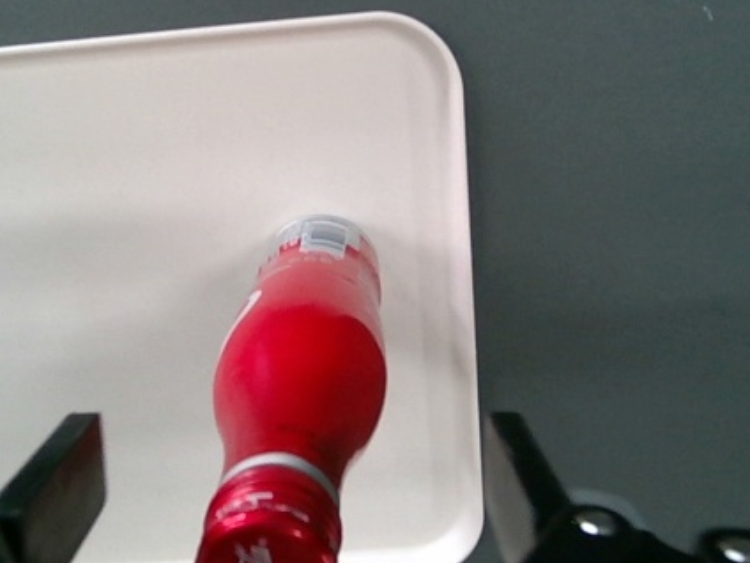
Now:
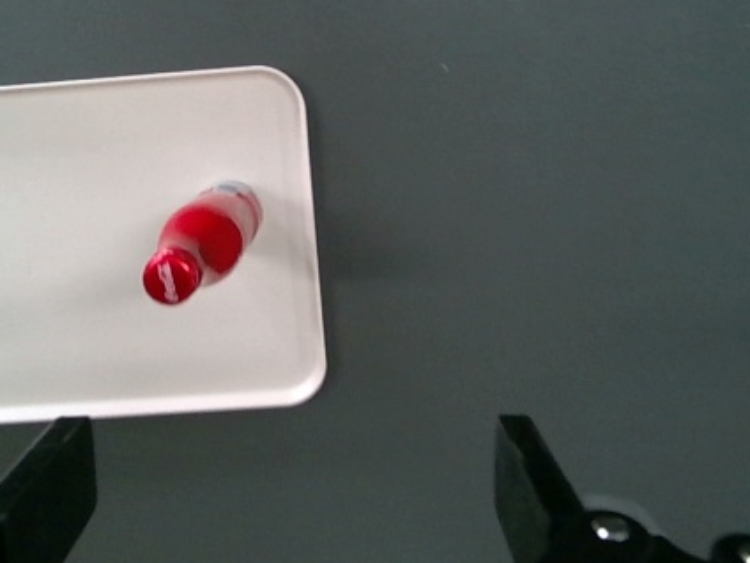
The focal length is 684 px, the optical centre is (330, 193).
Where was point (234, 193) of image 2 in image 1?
[342, 250]
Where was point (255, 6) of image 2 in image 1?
out of view
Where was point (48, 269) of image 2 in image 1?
[19, 363]
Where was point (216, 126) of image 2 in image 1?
[300, 121]
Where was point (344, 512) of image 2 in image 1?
out of view
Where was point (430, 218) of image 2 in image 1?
[666, 275]
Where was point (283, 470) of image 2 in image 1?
out of view
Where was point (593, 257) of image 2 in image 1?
out of view
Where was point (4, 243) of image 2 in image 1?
out of view
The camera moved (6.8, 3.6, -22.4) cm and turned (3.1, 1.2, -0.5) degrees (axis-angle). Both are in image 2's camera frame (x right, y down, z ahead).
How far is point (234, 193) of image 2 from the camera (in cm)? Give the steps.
In image 1: (342, 250)
Lens distortion: small
Corrected for the turn = (342, 250) rotated by (-3.1, -1.2, 0.5) degrees = (327, 288)
Parallax in y = 288 − 193 = 95 px
Pixels from centre = 288 − 193 = 95 px
Depth = (focal length × move down − pixels from centre × move ahead) / parallax = (684 × 3.6 − 95 × (-22.4)) / 95 = (2462.4 − (-2128)) / 95 = 4590.4 / 95 = 48.3 cm
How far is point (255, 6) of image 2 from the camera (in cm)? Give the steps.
In image 1: out of view, so can't triangulate
Depth by eye ≈ 50.9 cm
